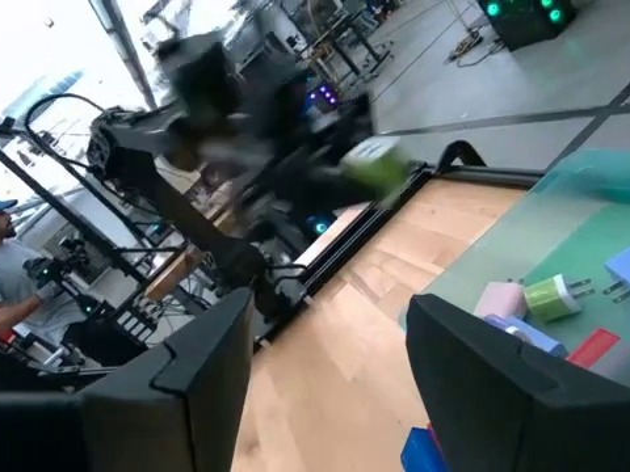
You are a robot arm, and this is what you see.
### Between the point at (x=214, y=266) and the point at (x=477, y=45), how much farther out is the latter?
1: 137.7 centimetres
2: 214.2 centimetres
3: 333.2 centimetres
3

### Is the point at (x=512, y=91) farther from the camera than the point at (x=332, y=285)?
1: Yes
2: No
1

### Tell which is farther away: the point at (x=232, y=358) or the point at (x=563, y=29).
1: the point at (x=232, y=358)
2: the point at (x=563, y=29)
2

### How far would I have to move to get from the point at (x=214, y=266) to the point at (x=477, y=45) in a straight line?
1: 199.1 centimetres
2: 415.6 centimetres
2

